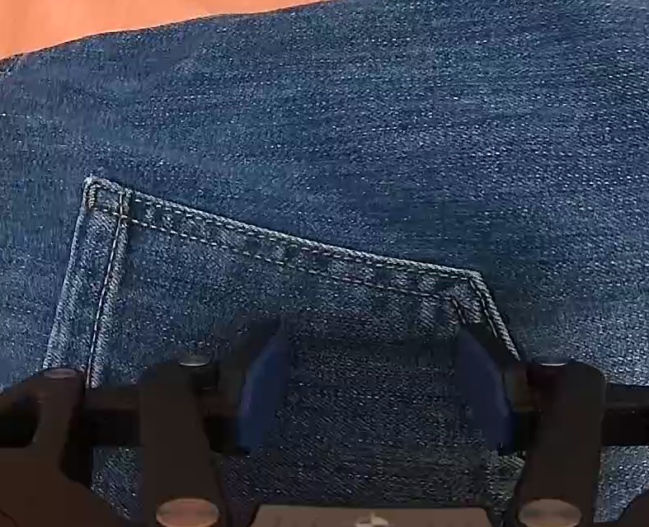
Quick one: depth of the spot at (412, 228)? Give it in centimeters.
about 14.6 centimeters

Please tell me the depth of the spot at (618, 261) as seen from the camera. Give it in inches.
about 5.3 inches

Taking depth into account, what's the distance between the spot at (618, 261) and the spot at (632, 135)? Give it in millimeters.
about 33 millimeters

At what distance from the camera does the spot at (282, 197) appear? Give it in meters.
about 0.154 meters

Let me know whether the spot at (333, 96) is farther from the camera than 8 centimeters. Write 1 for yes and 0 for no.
1

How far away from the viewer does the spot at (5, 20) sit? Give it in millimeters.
about 256 millimeters

